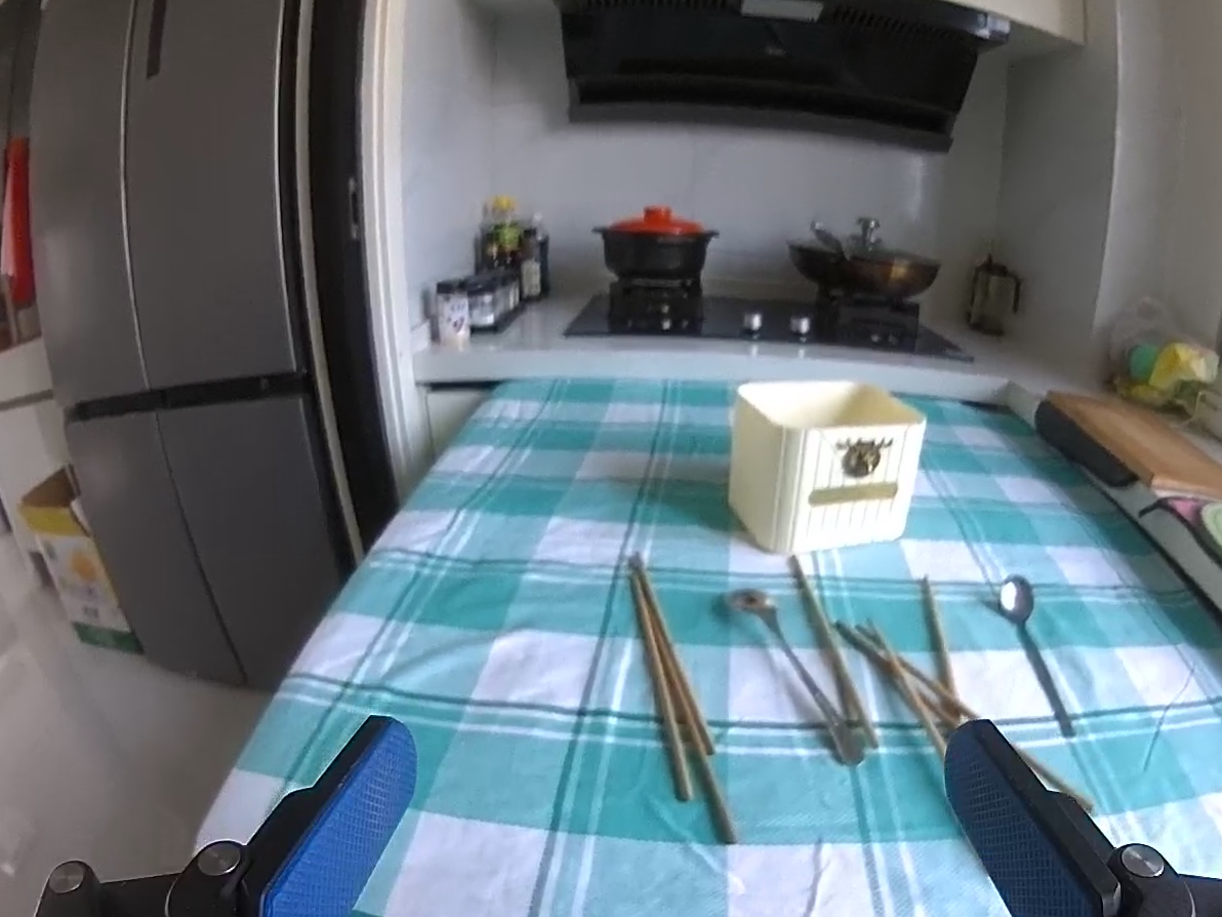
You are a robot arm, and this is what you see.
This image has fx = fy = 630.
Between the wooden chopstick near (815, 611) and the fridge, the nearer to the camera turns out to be the wooden chopstick.
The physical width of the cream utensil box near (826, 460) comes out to 7.2 inches.
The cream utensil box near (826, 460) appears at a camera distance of 21.2 inches.
